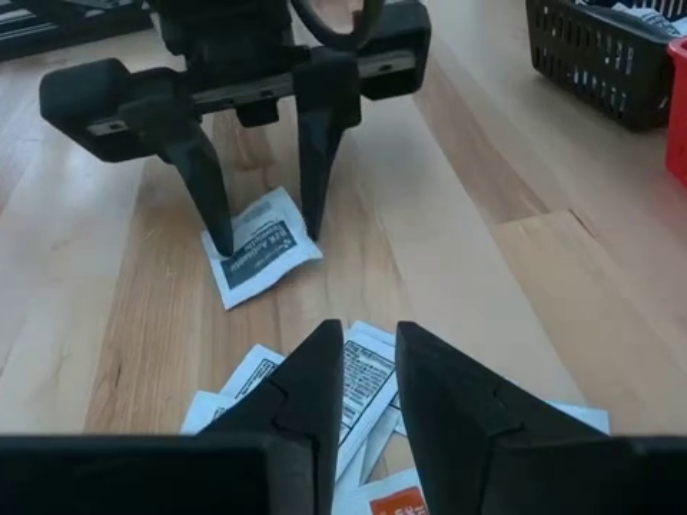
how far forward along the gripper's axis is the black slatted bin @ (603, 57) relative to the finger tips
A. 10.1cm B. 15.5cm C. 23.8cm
B
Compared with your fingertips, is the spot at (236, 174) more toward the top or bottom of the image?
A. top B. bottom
A
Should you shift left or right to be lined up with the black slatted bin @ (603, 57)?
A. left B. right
B
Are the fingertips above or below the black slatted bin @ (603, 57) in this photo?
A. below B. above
A
